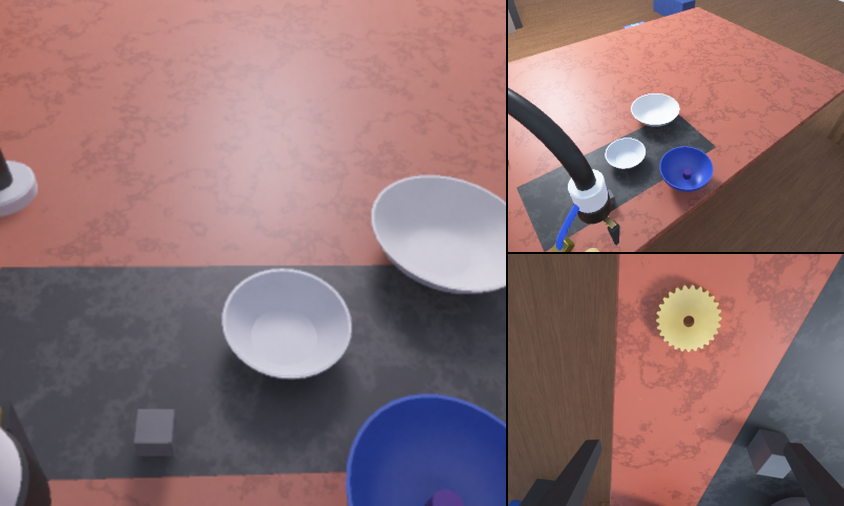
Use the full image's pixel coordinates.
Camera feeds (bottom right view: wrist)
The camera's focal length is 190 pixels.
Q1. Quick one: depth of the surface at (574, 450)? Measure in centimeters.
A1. Around 126.1 centimeters.

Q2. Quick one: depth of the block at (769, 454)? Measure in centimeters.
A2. Around 18.2 centimeters.

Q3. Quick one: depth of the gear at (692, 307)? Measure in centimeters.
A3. Around 13.4 centimeters.

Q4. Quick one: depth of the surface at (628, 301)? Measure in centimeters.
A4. Around 14.0 centimeters.

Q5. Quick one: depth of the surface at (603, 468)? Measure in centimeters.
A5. Around 136.1 centimeters.

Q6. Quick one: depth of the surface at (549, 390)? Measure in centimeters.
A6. Around 101.3 centimeters.

